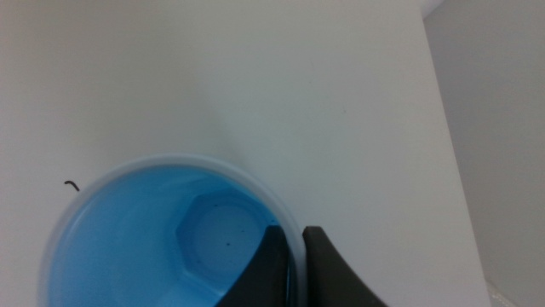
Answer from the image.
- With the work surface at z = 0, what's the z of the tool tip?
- Around 3.0in
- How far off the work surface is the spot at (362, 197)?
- Around 0.0in
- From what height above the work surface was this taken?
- Around 7.7in
